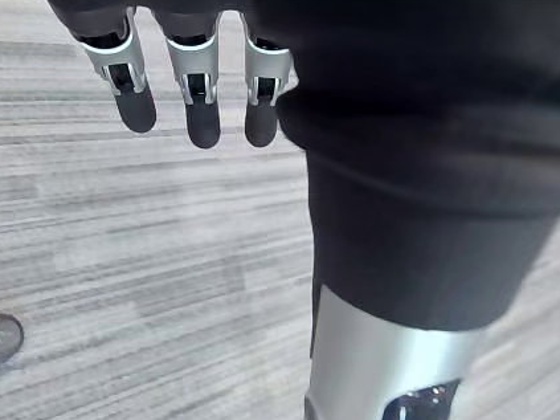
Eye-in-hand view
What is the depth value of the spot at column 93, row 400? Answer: ~55.3 cm
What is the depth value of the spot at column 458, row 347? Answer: ~7.7 cm
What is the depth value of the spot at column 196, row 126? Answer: ~18.6 cm
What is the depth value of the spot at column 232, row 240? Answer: ~68.3 cm
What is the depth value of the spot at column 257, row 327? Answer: ~69.1 cm
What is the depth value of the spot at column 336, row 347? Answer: ~8.4 cm
